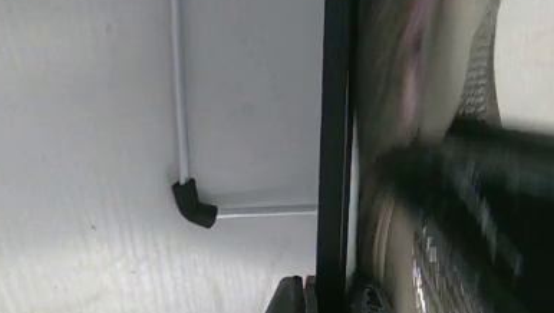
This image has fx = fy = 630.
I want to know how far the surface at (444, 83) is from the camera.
15.5 cm
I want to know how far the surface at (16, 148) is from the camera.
25.8 cm
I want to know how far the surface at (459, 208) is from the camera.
13.1 cm
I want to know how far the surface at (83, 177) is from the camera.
26.9 cm
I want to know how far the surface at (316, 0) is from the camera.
28.3 cm
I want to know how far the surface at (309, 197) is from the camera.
30.6 cm
